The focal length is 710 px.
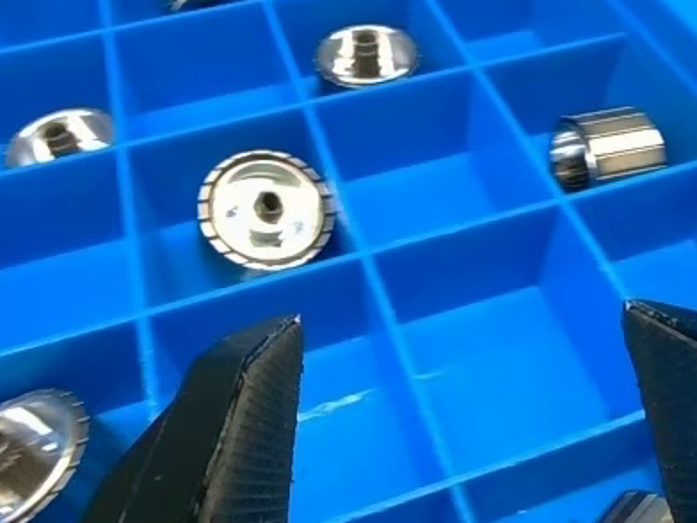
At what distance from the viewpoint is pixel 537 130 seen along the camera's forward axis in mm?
229

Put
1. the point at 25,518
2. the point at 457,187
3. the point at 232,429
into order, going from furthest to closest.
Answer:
the point at 457,187
the point at 25,518
the point at 232,429

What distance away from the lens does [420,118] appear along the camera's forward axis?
0.212m

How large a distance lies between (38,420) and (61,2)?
6.63 inches

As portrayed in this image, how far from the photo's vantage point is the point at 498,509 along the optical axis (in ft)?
0.497

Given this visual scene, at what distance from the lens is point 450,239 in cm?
16.9

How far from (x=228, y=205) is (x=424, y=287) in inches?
2.23

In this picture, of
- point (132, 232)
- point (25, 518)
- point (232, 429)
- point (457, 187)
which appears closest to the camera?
point (232, 429)

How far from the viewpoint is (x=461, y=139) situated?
223 millimetres

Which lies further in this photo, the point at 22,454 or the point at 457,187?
the point at 457,187

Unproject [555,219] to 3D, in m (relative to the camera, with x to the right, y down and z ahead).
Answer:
(0.053, -0.010, 0.173)

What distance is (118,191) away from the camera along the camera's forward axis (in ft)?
0.661

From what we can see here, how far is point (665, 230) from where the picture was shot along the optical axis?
0.192 metres

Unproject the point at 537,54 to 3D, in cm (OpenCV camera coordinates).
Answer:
(5.8, -6.3, 20.7)

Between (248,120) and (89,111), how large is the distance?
5.4cm

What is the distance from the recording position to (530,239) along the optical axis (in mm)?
177

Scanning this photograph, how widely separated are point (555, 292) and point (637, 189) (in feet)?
0.112

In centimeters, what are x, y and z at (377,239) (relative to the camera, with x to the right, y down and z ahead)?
(0.9, -0.7, 21.1)

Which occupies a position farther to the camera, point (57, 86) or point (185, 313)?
point (57, 86)

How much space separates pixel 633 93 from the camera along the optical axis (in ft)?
0.695

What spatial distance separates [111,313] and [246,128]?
2.52 inches

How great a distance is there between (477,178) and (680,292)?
70 millimetres

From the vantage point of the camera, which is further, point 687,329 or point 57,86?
point 57,86
